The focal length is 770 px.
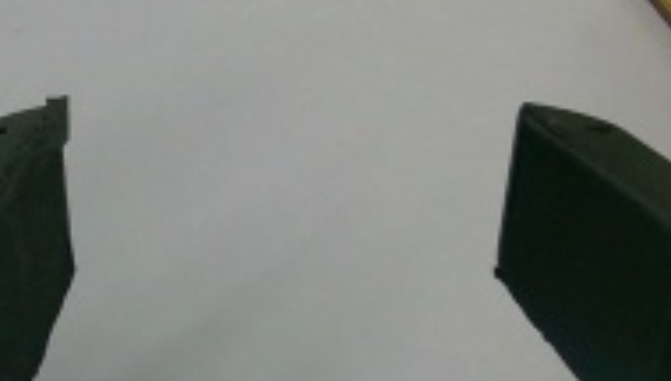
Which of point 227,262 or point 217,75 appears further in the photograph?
point 217,75

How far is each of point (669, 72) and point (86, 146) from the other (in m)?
0.211

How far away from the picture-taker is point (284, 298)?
19.1 cm

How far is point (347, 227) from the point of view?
209 millimetres

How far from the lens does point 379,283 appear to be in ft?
0.667

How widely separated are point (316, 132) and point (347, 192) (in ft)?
0.068

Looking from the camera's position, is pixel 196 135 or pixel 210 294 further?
pixel 196 135

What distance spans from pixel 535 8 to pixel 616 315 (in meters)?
0.216

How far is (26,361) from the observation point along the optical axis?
3.10 inches

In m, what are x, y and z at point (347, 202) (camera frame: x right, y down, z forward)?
(0.003, 0.003, 0.213)

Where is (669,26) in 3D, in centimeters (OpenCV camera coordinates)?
(12.4, -6.2, 30.6)

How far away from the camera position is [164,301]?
0.179m

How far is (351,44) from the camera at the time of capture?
0.245 m

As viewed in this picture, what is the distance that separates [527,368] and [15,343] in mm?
157

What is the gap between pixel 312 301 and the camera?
193 millimetres

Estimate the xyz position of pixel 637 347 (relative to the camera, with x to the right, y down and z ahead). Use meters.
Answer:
(0.031, 0.017, 0.084)

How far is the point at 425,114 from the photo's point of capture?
0.240 meters

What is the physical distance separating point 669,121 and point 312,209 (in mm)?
141

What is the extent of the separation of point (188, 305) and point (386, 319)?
2.02 inches

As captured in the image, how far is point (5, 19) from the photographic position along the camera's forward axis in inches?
8.01
